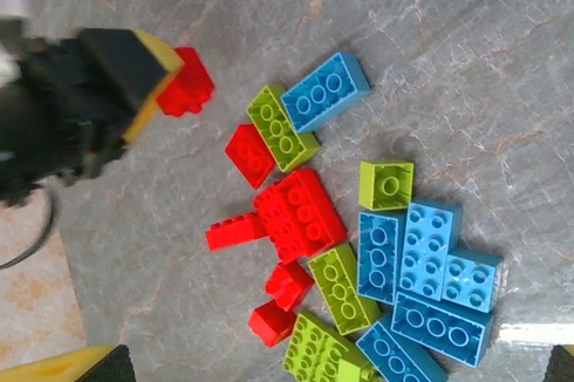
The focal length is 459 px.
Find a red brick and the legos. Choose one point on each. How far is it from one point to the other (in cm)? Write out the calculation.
Red brick: pixel (187, 82), depth ≈ 33.4 cm
Legos: pixel (367, 267), depth ≈ 34.2 cm
Offset across the image ≈ 18.9 cm
Depth offset = 34.2 − 33.4 = 0.8 cm
Total distance = √(offset across the image² + depth offset²) = √(18.9² + 0.8²) = 18.9 cm
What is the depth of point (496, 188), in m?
0.293
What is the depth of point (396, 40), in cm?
31.6
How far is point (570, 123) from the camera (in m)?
0.263
